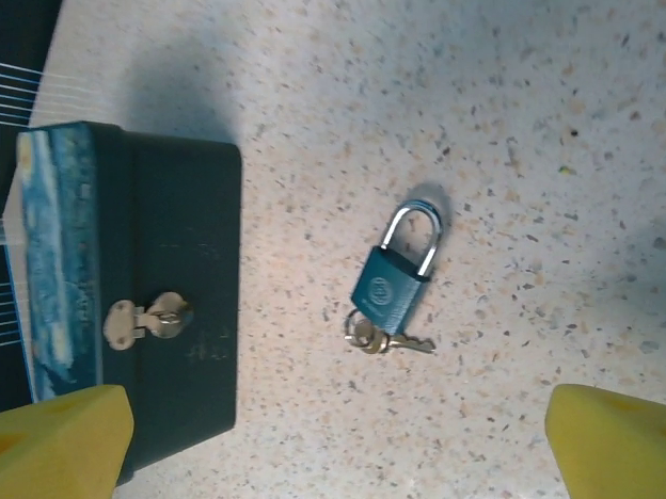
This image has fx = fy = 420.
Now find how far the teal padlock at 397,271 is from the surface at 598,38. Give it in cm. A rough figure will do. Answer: 9
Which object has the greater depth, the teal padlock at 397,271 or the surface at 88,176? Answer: surface at 88,176
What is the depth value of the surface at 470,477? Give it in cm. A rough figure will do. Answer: 14
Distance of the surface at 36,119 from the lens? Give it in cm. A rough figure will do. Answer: 51
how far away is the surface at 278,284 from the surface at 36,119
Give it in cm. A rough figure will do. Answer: 49
